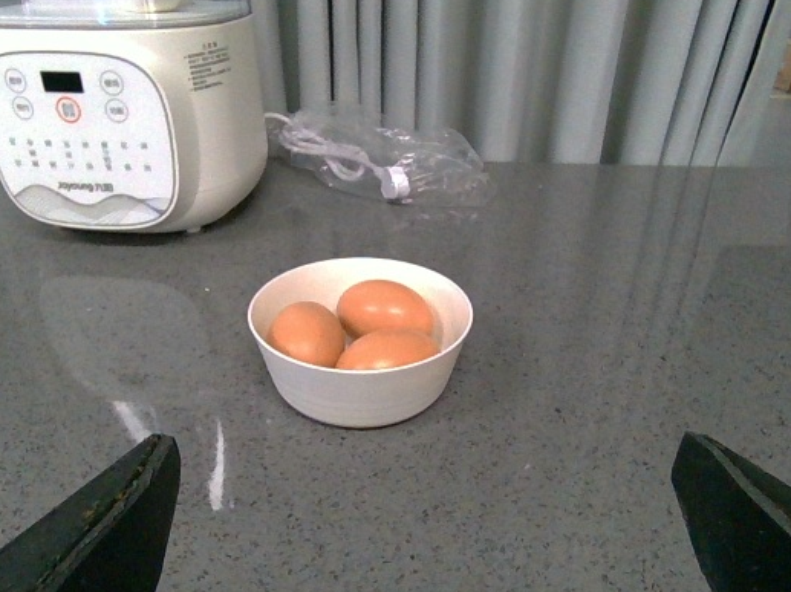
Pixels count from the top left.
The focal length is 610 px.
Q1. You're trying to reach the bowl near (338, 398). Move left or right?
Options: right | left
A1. left

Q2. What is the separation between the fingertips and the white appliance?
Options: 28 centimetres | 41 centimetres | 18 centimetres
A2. 41 centimetres

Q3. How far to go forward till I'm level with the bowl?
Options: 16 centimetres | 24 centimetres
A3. 16 centimetres

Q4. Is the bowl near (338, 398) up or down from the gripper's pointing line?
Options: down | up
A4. down

